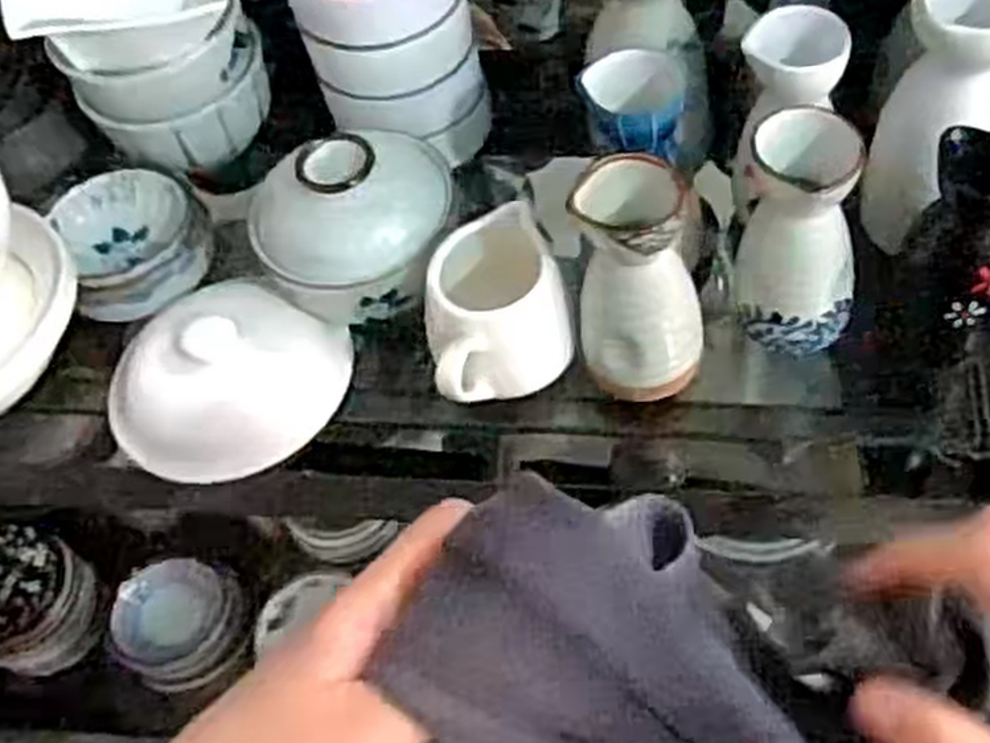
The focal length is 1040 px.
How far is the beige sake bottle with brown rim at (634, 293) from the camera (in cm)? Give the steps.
Endpoints: (625, 153), (647, 403)
Actual size ≈ 11.8 cm
Size in the image = √((647 - 625)² + (403 - 153)²) = 251 px
Depth = focal length × actual size / size in the image = 1040 × 11.8 / 251 = 48.9 cm
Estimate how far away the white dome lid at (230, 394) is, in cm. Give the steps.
Endpoints: (110, 382), (350, 381)
Actual size ≈ 12.4 cm
Size in the image = √((350 - 110)² + (382 - 381)²) = 240 px
Depth = focal length × actual size / size in the image = 1040 × 12.4 / 240 = 53.7 cm
